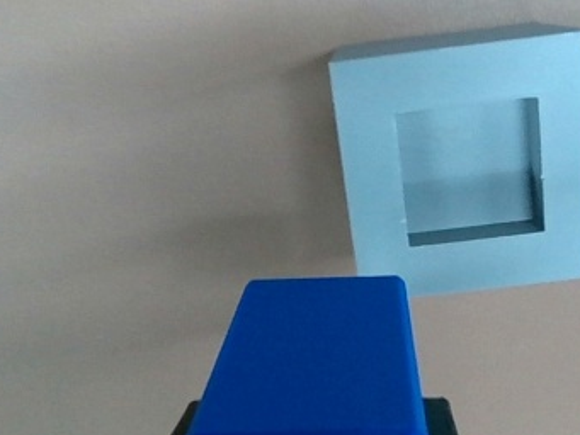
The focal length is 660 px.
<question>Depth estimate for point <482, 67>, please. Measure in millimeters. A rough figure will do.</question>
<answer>215 mm</answer>
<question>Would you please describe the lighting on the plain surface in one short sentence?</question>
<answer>The lighting is fairly dim, with soft shadows falling across the surface.</answer>
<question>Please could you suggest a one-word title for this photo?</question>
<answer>Blocks</answer>
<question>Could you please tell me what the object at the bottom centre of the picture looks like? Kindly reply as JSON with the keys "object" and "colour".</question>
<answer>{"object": "block", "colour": "blue"}</answer>
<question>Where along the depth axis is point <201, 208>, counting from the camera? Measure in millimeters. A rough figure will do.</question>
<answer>328 mm</answer>
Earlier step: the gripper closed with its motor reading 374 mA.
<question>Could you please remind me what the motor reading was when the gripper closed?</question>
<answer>It was 374 mA.</answer>
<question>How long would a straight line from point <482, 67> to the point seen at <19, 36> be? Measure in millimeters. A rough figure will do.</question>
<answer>214 mm</answer>
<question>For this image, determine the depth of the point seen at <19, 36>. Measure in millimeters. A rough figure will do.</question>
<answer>312 mm</answer>
